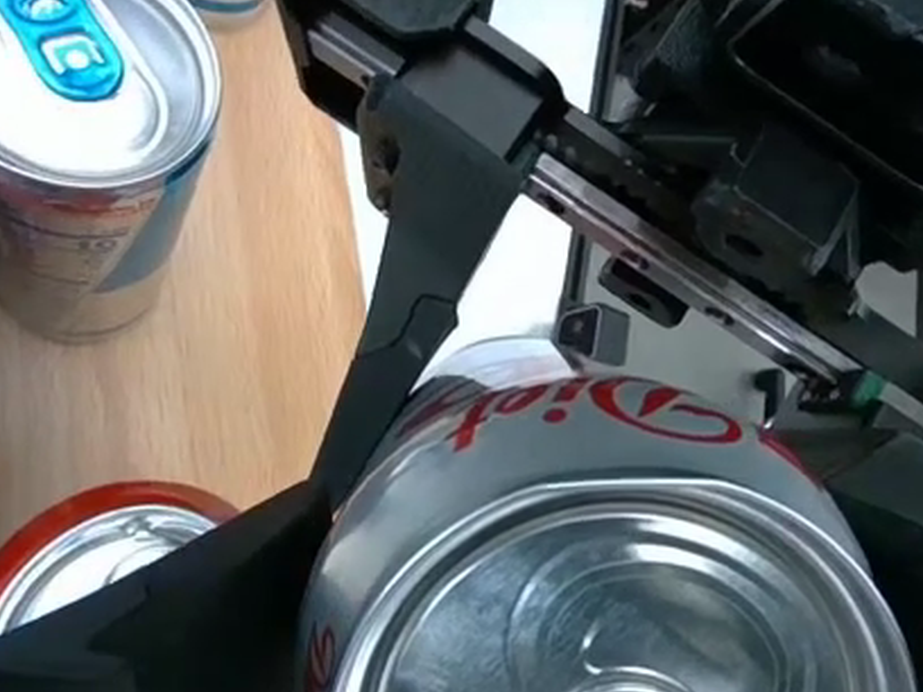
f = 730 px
- Shift the hand to face the red can at x=125, y=523: how much over and up or down? Give it in centimetres. Use signs: + is right and up.
= [-8, -2]
- Shift the hand to face the blue-and-white can at x=220, y=1: how much over and up or down? Give it in centimetres. Count right and up as positive.
= [-11, 10]
- Check whether the silver can at x=598, y=613 sits less than 7.2 cm away from the jaw tips.
= yes
- From where this photo was taken, how far away is the blue-and-white can at x=220, y=1? Give it in centimetres.
= 27
- If the gripper moves 6 cm in the direction it points, is it still short of the red can at x=125, y=523, or not?
= no
